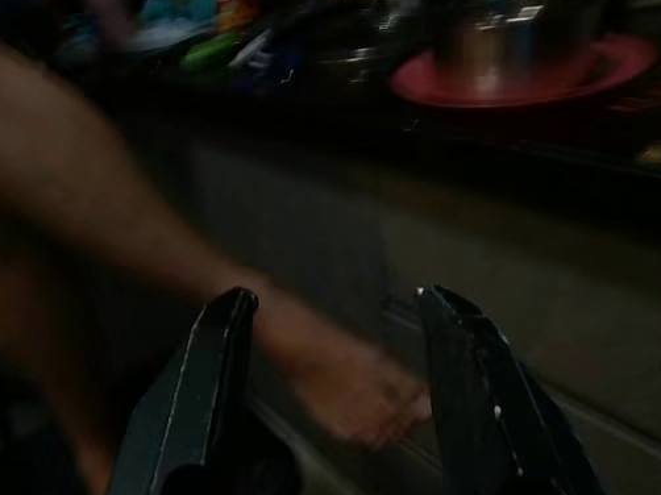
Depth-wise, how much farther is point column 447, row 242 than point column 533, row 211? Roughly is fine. 4in.
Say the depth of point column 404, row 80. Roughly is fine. 21in.
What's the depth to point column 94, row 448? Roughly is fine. 26in.
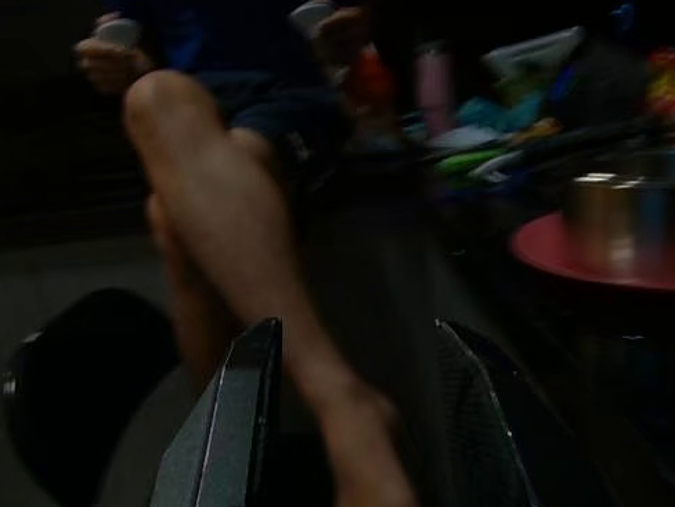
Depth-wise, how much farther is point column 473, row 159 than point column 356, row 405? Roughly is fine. 14in.
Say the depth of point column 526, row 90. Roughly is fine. 48in.
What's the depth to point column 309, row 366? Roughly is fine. 22in.
